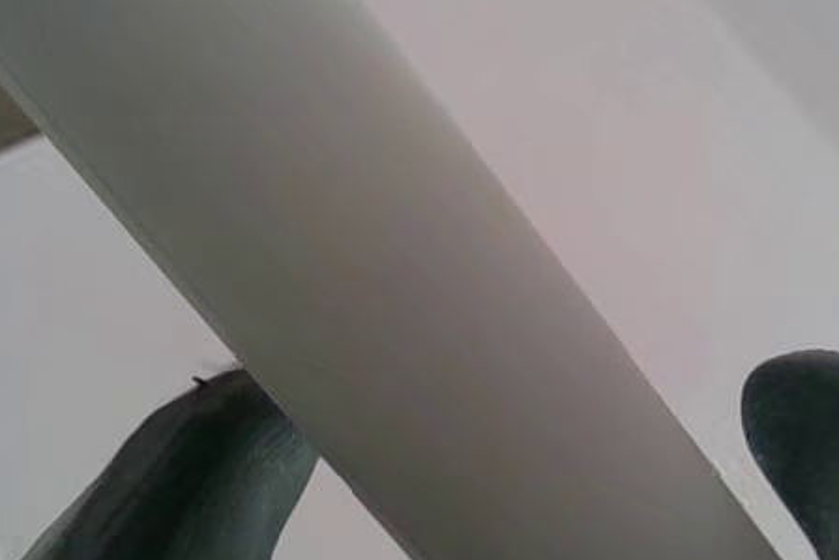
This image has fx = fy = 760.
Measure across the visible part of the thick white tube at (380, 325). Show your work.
Real span ~ 2.9 cm
Endpoints: (287, 406), (515, 209)
Span in pixels = sqrt((515 - 287)**2 + (406 - 209)**2) = 301 px
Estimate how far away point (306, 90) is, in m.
0.067
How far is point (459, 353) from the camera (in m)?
0.069
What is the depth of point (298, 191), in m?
0.067
